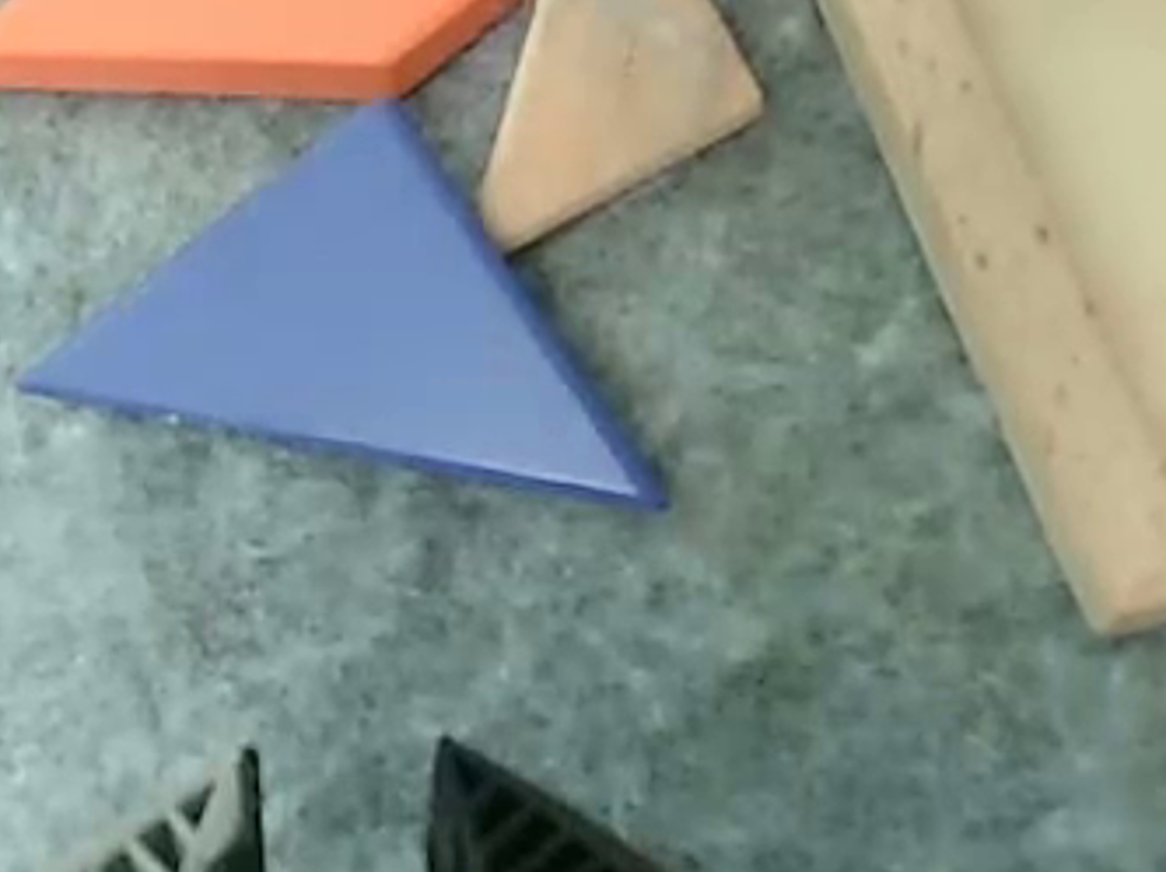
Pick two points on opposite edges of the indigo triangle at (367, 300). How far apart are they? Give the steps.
Actual span ≈ 3.4 cm
Edges: (340, 452), (402, 107)
Span in pixels = √((402 − 340)² + (452 − 107)²) = 351 px
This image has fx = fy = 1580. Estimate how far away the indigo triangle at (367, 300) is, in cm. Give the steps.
Distance from the camera = focal length × actual span / span in pixels = 1580 × 3.4 / 351 = 15.3 cm
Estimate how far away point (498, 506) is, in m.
0.159
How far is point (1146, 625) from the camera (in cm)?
14.6
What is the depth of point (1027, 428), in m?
0.147
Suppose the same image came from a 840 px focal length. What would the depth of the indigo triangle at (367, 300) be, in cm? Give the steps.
Distance from the camera = focal length × actual span / span in pixels = 840 × 3.4 / 351 = 8.1 cm
